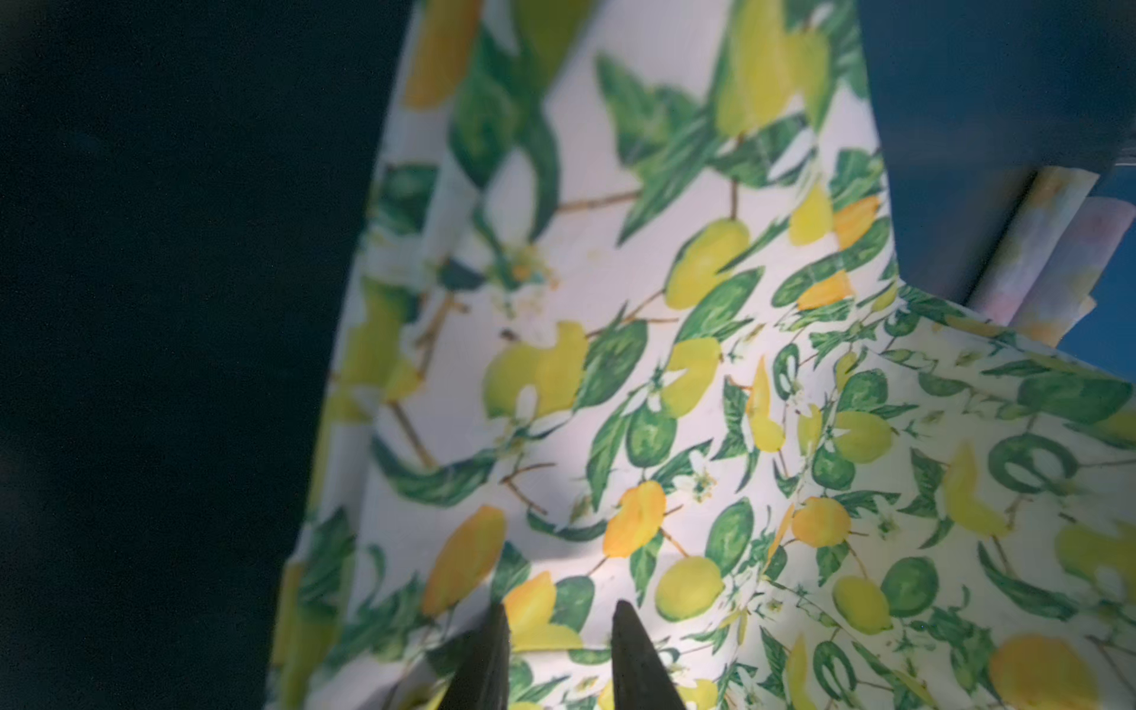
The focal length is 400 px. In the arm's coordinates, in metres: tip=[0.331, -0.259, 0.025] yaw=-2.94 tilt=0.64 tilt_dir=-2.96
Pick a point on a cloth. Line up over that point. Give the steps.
Cloth: at (657, 403)
Spot straight below the gripper: (559, 588)
Error right in the image ≈ 0.030 m
Error up in the image ≈ 0.038 m
Image right, in the arm's axes = (cos(yaw), sin(yaw)) = (cos(-2.94), sin(-2.94)) = (-0.980, -0.200)
Image up, in the arm's axes = (-sin(yaw), cos(yaw)) = (0.200, -0.980)
Move = error right × image right + error up × image up = 0.030 × (-0.980, -0.200) + 0.038 × (0.200, -0.980) = (-0.022, -0.043) m
New position = tip + move = (0.331, -0.259) + (-0.022, -0.043) = (0.309, -0.302) m
Length of the move = √((-0.022)² + (-0.043)²) = 0.048 m
Already lined up (within 0.02 m)? 0.048 ≥ 0.02, so no
